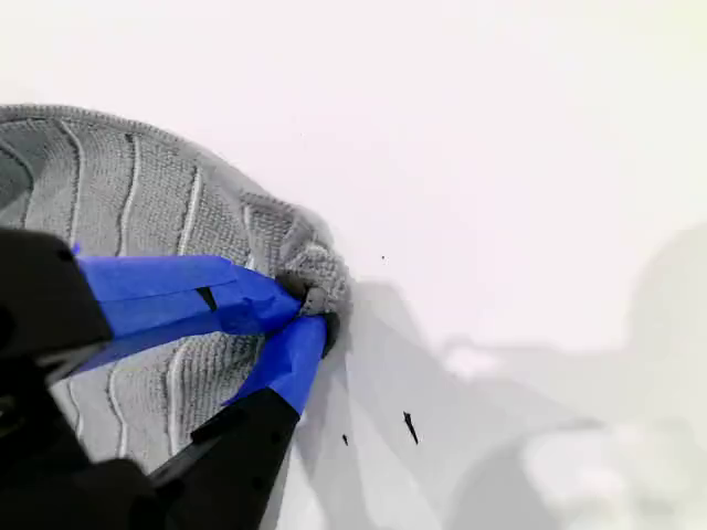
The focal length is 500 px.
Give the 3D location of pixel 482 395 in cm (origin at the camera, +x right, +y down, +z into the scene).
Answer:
(3.1, 3.3, 12.4)

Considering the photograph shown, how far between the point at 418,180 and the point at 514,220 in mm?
24

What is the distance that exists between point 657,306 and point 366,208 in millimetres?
68

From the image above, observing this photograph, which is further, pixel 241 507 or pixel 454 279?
pixel 454 279

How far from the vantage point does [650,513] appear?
0.371 ft

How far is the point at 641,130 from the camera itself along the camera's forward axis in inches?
3.98

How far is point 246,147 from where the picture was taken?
0.139m

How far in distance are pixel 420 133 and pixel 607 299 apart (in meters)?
0.056

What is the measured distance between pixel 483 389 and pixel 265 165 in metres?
0.082

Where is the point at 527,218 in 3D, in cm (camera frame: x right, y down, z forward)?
(3.8, -1.0, 11.1)

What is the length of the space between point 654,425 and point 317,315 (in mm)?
84

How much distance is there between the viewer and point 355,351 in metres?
0.138

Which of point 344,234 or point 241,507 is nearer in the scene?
point 241,507

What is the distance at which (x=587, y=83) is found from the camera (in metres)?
0.104

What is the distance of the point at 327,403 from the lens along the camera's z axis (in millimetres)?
146

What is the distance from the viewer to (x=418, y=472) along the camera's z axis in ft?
0.450

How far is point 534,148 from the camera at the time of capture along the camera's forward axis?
110mm

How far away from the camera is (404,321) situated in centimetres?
12.9

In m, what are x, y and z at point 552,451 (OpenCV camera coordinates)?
(0.047, 0.045, 0.120)

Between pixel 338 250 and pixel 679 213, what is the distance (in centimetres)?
7.7
